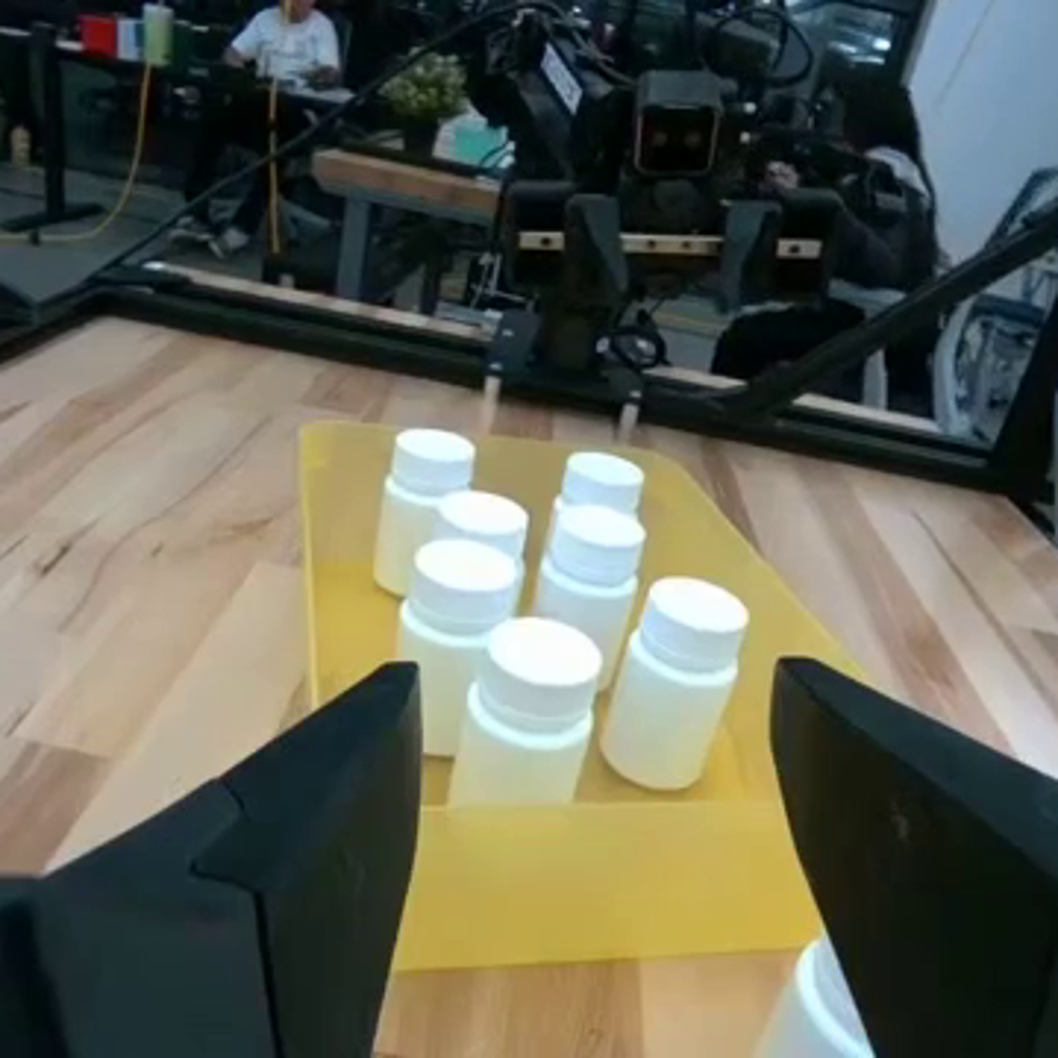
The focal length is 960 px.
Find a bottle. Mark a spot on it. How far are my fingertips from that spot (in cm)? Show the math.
Where the fingertips would meet: pixel (610, 706), depth ≈ 11.0 cm
Bottle: pixel (680, 648), depth ≈ 32.5 cm
Ahead = object depth - fingertip depth = 32.5 - 11.0 = 21.5 cm
Right of the fingertips ≈ 4.4 cm
Down from the fingertips ≈ 1.8 cm
Total distance = √(ahead² + right² + down²) = √(21.5² + 4.4² + 1.8²) = 22.0 cm
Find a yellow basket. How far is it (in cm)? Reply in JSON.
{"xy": [636, 871], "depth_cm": 25.7}
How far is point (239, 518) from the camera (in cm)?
48.2
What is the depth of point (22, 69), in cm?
398.6
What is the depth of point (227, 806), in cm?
7.1
